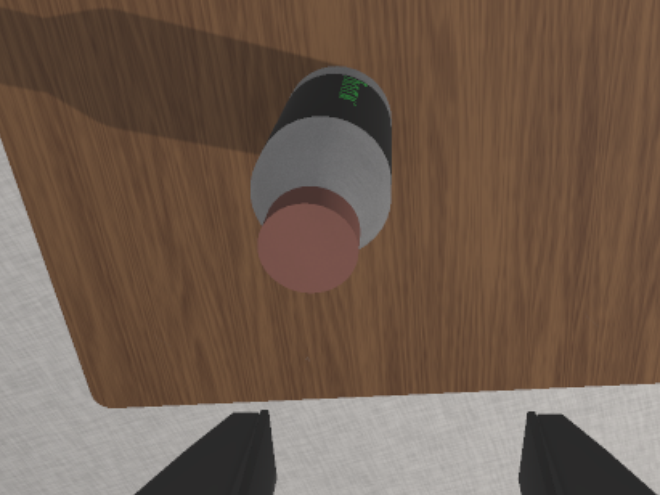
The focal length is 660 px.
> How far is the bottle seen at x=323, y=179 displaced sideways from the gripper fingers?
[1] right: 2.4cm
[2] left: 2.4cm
2
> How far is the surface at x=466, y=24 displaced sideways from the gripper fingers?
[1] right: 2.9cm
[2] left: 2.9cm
1
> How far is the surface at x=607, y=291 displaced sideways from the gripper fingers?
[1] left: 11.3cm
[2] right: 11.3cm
2
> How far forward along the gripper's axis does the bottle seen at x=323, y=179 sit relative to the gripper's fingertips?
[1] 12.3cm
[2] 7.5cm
1
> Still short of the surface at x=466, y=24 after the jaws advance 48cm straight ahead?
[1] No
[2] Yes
1
